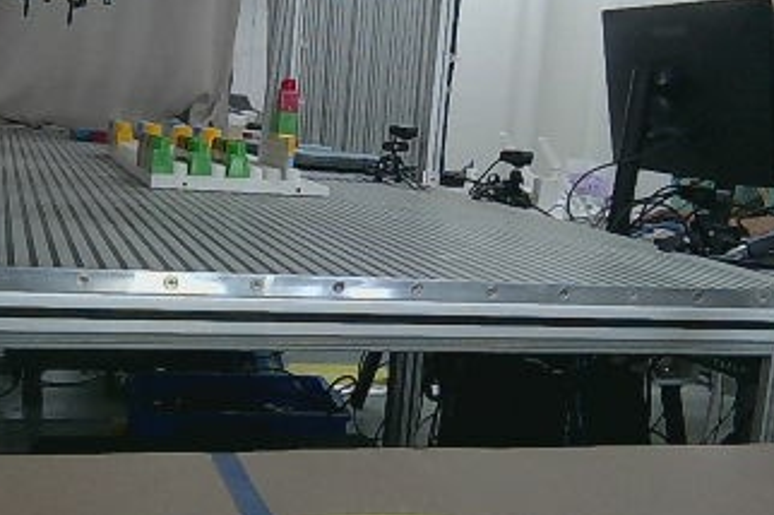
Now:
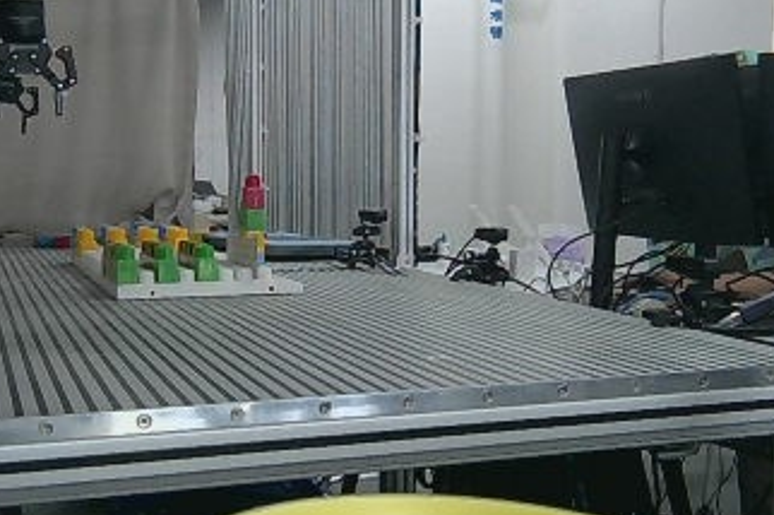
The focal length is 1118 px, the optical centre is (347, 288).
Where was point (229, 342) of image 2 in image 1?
[255, 230]
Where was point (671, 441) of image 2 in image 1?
[664, 352]
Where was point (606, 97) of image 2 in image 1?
[642, 31]
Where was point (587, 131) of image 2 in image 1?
[620, 64]
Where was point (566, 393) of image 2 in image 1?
[566, 296]
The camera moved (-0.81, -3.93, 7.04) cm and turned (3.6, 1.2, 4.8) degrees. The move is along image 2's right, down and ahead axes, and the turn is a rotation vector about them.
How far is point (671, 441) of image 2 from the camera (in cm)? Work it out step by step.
Match in image 1: (664, 352)
Lens distortion: small
Corrected for the turn = (664, 352) rotated by (-3.6, -1.2, -4.8) degrees = (647, 396)
Shift in y = 396 - 441 = -45 px
Pixels from centre = 396 - 288 = 108 px
Depth = (focal length × move down - pixels from centre × move ahead) / shift = (1118 × (-3.93) - 108 × 7.04) / (-45) = (-4393.74 - 760.32) / (-45) = -5154.06 / (-45) = 114.5 cm
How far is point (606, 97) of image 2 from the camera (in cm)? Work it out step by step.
Match in image 1: (642, 31)
Lens distortion: small
Corrected for the turn = (642, 31) rotated by (-3.6, -1.2, -4.8) degrees = (594, 83)
Shift in y = 83 - 97 = -14 px
Pixels from centre = 83 - 288 = -205 px
Depth = (focal length × move down - pixels from centre × move ahead) / shift = (1118 × (-3.93) - (-205) × 7.04) / (-14) = (-4393.74 - (-1443.2)) / (-14) = -2950.54 / (-14) = 210.8 cm
